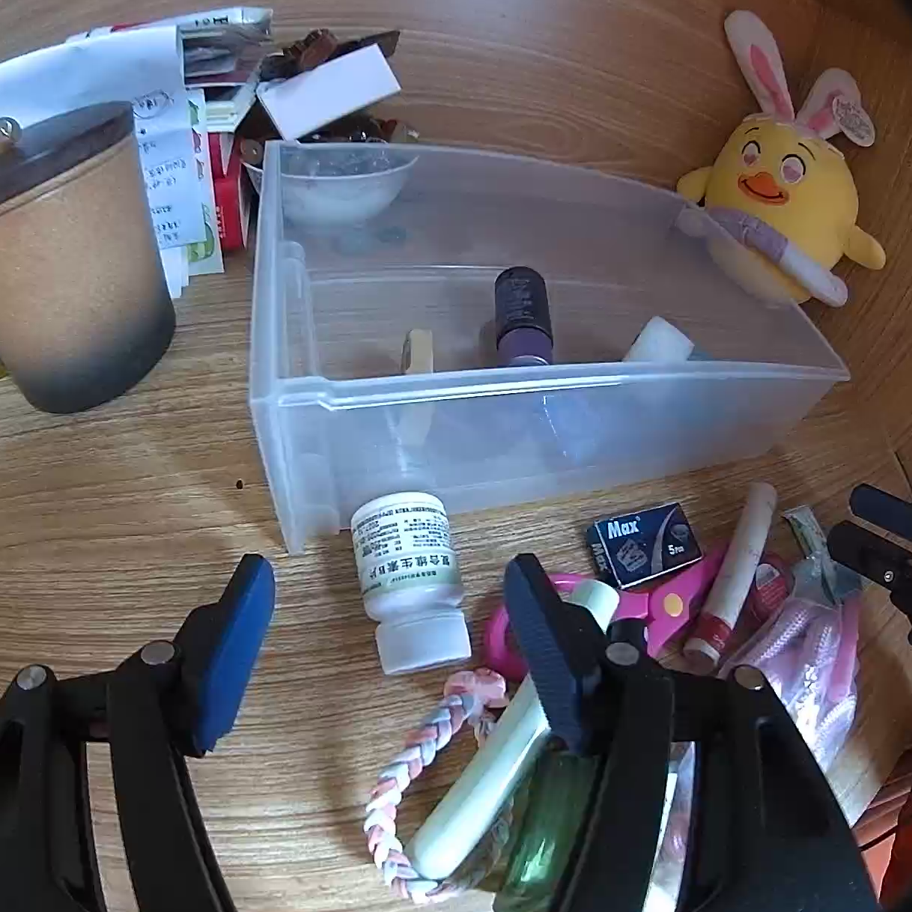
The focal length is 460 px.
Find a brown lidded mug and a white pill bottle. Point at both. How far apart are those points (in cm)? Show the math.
Brown lidded mug: pixel (52, 262), depth ~ 11.3 cm
White pill bottle: pixel (411, 580), depth ~ 11.8 cm
Offset across the image ~ 15.2 cm
Depth offset = 11.8 - 11.3 = 0.5 cm
Total distance = sqrt(offset across the image**2 + depth offset**2) = sqrt(15.2**2 + 0.5**2) = 15.2 cm
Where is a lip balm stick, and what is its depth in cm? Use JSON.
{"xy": [734, 569], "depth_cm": 13.6}
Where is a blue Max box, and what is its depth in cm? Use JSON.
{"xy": [644, 543], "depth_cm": 15.2}
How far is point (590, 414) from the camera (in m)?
0.116
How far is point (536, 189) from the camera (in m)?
0.211
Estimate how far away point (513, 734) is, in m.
0.101
